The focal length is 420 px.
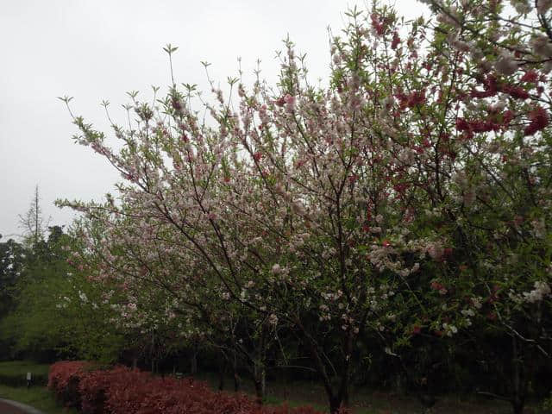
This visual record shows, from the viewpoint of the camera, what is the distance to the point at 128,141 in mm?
5203

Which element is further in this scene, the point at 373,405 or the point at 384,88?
the point at 373,405

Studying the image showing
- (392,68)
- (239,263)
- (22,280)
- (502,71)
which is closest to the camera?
(502,71)

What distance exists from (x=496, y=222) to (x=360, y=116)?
1684mm

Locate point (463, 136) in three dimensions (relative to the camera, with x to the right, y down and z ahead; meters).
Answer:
(1.63, -0.61, 3.65)

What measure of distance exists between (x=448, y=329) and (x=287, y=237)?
213cm

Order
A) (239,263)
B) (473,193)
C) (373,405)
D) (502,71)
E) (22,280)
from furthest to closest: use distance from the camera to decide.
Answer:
(22,280), (373,405), (239,263), (473,193), (502,71)

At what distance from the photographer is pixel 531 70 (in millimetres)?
3250

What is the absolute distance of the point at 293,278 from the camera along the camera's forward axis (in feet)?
19.6

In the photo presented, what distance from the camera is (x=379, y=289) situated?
5.59 meters

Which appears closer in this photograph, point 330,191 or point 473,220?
point 473,220

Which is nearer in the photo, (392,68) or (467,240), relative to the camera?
(467,240)

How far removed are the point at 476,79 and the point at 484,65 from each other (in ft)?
1.76

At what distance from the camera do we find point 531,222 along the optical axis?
119 inches

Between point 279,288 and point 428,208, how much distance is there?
263 cm

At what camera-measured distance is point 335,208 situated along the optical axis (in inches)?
208

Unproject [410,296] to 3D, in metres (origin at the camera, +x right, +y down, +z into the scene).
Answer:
(1.51, 1.00, 4.70)

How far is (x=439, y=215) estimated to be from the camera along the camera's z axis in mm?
3748

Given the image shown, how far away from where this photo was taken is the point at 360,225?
5.15 meters

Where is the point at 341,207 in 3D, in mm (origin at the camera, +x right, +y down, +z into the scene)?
(809, 5, 5215)

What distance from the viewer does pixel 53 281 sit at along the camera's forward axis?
21.6 meters

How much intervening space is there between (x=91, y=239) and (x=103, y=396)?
3.90m

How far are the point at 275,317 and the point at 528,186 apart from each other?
325 centimetres
